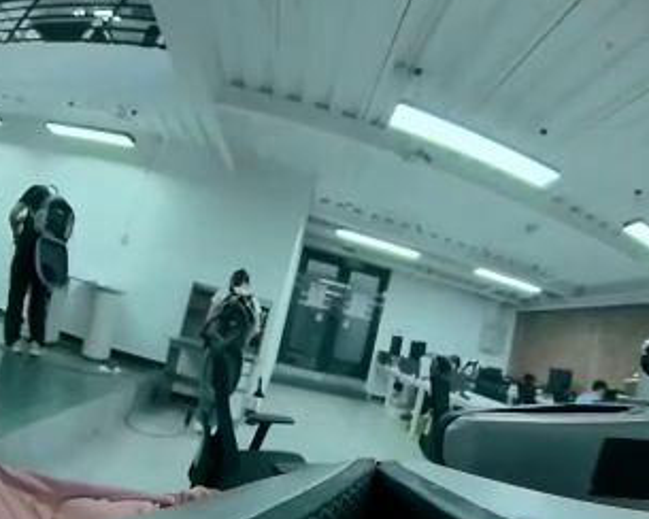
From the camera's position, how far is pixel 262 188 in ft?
12.357

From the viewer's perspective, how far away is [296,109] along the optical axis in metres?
2.618

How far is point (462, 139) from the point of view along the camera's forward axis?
1860mm

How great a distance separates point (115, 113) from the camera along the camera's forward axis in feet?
11.096

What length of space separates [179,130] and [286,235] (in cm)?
174.6

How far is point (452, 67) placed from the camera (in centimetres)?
184.0

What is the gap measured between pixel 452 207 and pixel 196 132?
308.0cm

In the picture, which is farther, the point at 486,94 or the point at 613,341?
the point at 613,341

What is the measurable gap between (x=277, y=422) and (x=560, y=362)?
4.771m

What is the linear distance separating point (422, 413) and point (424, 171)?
2.820m

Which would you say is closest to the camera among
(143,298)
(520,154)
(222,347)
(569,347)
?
(222,347)

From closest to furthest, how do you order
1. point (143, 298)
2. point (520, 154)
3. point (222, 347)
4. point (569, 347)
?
point (222, 347) → point (520, 154) → point (143, 298) → point (569, 347)

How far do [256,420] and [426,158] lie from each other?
213.3 centimetres

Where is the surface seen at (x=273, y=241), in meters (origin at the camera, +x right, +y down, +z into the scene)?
(-0.575, -0.208, 3.666)

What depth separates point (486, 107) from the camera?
205.2cm

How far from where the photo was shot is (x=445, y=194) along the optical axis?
3440 mm

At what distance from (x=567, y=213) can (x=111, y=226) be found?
4967 mm

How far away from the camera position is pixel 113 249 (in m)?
3.509

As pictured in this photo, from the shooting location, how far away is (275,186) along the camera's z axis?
12.440 ft

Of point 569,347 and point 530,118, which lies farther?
point 569,347

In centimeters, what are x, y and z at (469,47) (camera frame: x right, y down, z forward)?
(81.2, -129.2, 166.4)

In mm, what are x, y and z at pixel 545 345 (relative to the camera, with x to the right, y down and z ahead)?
(3644, 1360, 4444)

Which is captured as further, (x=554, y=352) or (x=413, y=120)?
(x=554, y=352)
